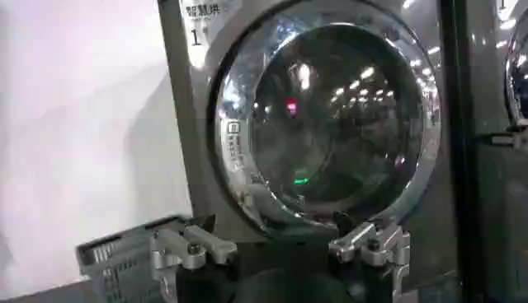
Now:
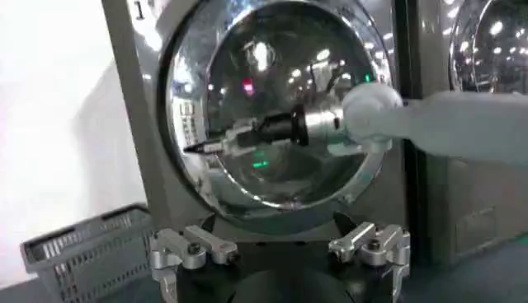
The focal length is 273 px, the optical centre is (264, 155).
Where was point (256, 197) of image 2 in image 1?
[296, 213]
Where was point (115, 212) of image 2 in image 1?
[157, 221]
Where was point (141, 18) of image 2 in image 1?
[196, 44]
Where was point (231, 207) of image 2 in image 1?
[271, 221]
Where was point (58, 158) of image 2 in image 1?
[110, 169]
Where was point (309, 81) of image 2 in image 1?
[352, 99]
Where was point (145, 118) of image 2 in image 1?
[194, 136]
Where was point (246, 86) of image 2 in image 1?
[289, 106]
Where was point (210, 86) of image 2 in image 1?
[256, 106]
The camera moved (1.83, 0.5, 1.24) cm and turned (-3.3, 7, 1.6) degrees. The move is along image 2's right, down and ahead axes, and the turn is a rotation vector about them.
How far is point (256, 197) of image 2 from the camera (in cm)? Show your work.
Match in image 1: (296, 213)
Lens distortion: small
Corrected for the turn = (296, 213) rotated by (3.3, -7, -1.6) degrees = (264, 196)
Parallax in x = 264 − 256 = 8 px, too small to triangulate
Depth by eye ≈ 61.6 cm
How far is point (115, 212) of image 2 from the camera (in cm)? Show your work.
Match in image 1: (157, 221)
Lens distortion: small
Corrected for the turn = (157, 221) rotated by (3.3, -7, -1.6) degrees = (120, 211)
Parallax in x = 120 − 115 = 5 px, too small to triangulate
Depth by eye ≈ 115.4 cm
